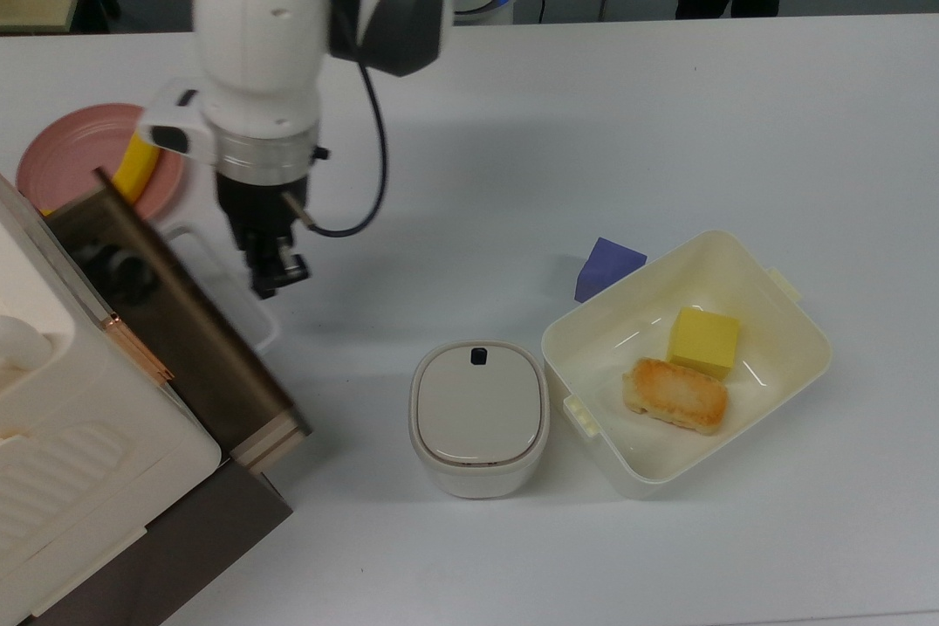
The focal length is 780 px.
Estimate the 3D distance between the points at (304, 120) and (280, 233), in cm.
11.9
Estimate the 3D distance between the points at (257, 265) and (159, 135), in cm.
15.3
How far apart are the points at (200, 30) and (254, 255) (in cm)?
22.6
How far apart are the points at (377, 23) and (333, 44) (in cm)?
4.3
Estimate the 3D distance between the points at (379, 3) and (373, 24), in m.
0.01
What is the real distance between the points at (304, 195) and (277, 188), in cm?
2.4
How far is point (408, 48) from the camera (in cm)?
58.8
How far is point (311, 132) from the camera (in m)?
0.59
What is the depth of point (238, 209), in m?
0.63
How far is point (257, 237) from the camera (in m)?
0.67
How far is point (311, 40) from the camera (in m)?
0.52
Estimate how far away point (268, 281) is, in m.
0.70
